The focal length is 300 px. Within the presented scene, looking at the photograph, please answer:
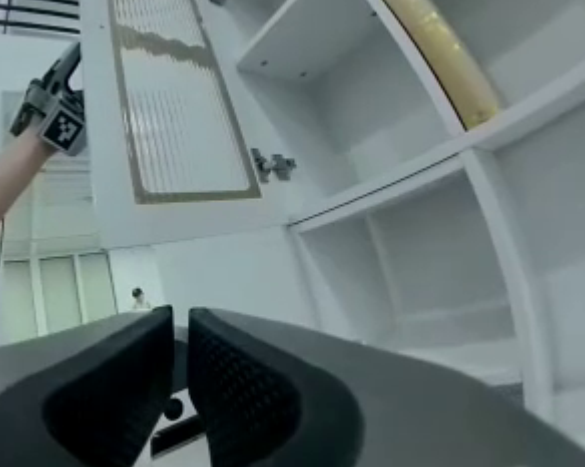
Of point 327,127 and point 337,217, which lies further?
point 327,127

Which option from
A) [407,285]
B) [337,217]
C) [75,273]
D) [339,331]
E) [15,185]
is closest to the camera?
[15,185]

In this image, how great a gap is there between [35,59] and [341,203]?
2.022 meters

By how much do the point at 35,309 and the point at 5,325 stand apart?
176.81 inches

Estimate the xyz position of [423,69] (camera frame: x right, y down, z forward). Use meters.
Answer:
(0.168, -0.181, 0.338)

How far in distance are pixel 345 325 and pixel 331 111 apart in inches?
18.03

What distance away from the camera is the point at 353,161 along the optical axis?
68.9cm

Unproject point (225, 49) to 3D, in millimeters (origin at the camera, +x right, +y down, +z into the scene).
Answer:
(-117, -374, 535)

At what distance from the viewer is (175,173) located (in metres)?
0.387

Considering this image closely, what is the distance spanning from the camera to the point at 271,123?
0.566 m

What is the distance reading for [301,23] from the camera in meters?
0.484

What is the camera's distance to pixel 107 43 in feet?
1.122

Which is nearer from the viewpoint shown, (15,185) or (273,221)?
(15,185)

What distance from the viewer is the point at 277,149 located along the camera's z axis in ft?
1.825

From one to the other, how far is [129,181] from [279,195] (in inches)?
10.28

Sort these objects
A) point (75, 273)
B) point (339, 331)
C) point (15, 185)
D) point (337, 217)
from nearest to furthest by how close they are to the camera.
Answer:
point (15, 185)
point (337, 217)
point (339, 331)
point (75, 273)

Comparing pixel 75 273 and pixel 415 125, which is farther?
pixel 75 273

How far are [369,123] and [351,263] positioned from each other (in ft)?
0.958

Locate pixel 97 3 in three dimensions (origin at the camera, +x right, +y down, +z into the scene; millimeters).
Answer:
(-309, -390, 339)

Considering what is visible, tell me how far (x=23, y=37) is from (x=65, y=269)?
476.2 centimetres

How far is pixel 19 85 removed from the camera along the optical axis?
3.617 feet

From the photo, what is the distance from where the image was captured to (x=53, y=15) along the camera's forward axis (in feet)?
4.939

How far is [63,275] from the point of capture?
459.7 cm
